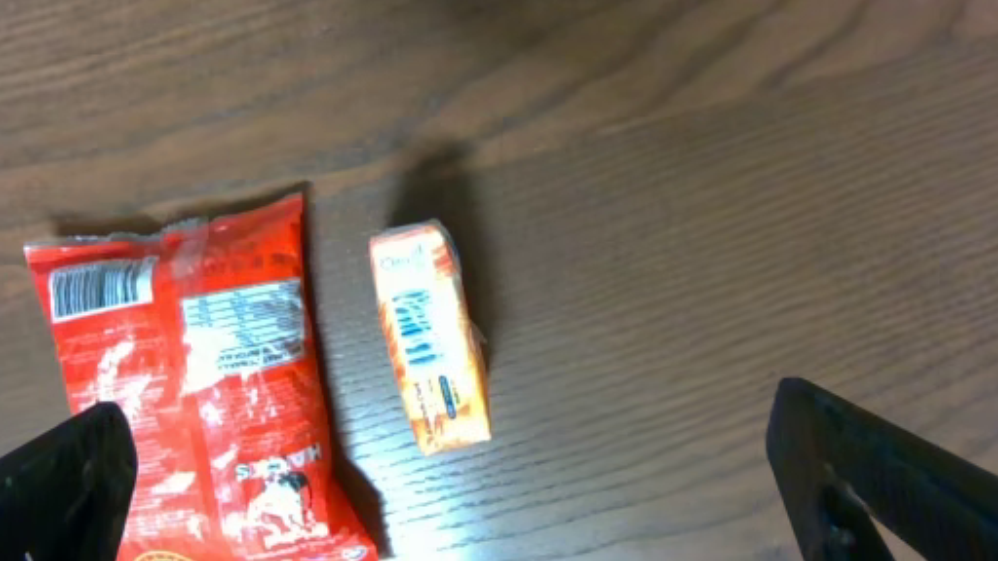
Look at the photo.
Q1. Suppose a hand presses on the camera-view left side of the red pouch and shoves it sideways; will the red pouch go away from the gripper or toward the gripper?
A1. Toward the gripper.

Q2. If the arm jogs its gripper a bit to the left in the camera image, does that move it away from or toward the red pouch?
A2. Toward.

